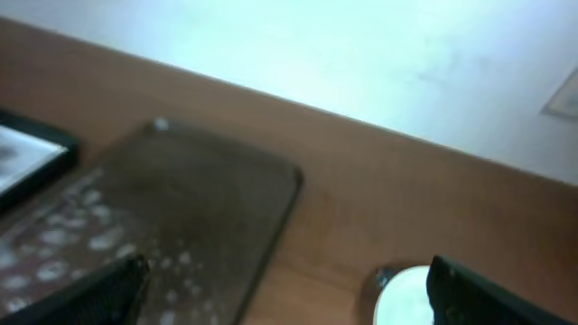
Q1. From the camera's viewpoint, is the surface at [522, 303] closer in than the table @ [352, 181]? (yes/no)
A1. Yes.

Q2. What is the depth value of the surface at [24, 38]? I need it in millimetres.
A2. 679 millimetres.

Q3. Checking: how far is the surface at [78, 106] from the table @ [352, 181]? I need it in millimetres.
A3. 506 millimetres.

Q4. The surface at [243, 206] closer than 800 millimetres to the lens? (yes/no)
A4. Yes.

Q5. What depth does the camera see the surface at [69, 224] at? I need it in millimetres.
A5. 350 millimetres.

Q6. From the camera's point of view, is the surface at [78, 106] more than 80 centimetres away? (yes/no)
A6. No.

